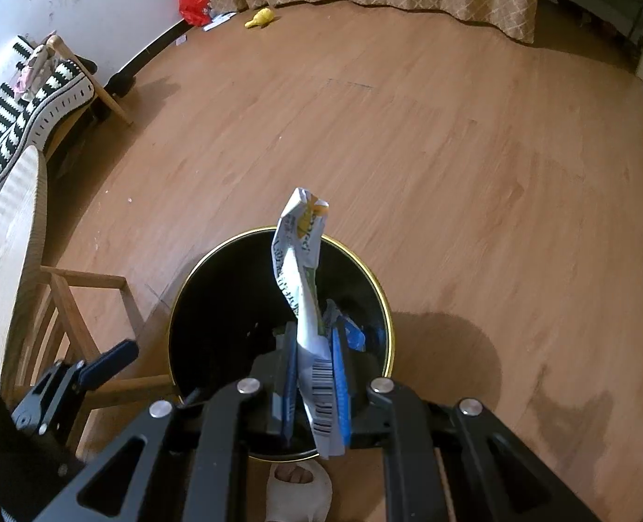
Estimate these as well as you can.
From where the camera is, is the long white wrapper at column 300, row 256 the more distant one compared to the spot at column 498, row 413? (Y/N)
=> N.
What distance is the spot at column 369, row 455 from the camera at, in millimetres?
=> 404 millimetres.
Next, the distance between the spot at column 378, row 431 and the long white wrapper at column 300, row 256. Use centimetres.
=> 7.9 centimetres.
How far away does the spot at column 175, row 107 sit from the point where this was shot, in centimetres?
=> 91.7 centimetres.
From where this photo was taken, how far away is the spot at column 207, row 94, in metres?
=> 0.886 metres.
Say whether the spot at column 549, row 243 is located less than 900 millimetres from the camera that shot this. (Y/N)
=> Y.
